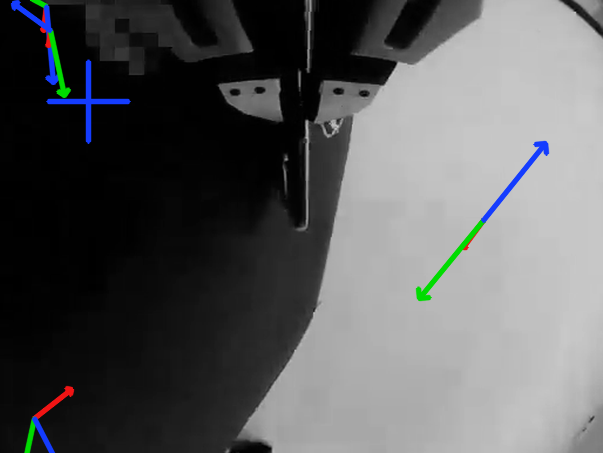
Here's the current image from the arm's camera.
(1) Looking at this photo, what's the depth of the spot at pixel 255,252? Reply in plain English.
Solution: Close to 7.9 inches.
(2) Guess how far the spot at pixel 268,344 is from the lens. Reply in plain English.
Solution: It's roughly 11.5 inches from the lens.
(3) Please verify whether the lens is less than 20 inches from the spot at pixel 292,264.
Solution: yes
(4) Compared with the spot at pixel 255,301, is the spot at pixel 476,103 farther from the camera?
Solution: yes
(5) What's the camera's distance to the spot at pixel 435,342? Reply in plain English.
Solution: 18.4 inches from the camera.
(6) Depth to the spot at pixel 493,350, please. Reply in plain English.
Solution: Roughly 16.4 inches from the viewpoint.
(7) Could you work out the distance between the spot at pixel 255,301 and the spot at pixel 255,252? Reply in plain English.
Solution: Around 2.1 inches, point to point.
